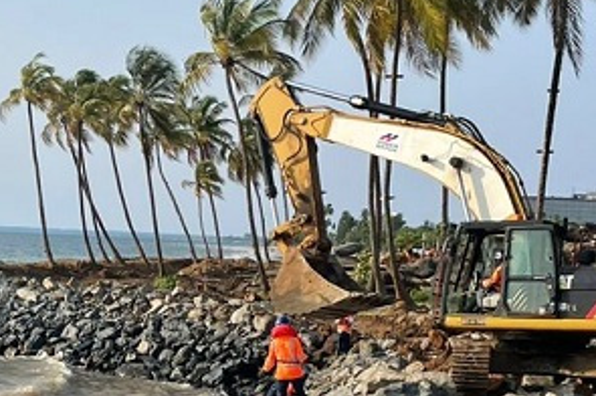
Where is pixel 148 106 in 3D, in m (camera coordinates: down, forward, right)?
(-3.47, 43.51, -5.66)

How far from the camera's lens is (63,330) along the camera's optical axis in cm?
2895

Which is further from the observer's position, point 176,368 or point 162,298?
point 162,298

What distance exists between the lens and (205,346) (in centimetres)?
2498

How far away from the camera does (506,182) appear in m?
15.3

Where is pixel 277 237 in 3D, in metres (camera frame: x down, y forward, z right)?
(0.64, 18.55, -0.33)

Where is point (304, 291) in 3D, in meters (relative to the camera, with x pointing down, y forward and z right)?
(1.50, 18.20, 0.10)

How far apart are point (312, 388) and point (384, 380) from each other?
433 centimetres

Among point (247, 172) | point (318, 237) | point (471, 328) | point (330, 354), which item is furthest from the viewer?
point (247, 172)

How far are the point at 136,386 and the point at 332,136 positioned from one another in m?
7.57

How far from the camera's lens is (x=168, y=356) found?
81.3ft

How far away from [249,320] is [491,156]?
11323mm

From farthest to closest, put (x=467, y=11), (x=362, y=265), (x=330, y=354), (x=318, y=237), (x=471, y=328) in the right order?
(x=362, y=265)
(x=467, y=11)
(x=330, y=354)
(x=318, y=237)
(x=471, y=328)

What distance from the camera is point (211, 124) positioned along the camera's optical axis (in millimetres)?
50888

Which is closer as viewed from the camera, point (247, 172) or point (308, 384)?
point (308, 384)

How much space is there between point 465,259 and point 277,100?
6.45 meters

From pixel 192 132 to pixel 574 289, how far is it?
38.1m

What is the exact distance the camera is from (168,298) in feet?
98.6

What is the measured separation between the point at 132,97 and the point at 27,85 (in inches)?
196

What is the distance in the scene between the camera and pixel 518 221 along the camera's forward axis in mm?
13926

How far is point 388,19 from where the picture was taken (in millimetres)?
26263

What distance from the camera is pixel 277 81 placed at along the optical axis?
64.9 ft

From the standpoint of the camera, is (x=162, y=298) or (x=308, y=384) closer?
(x=308, y=384)
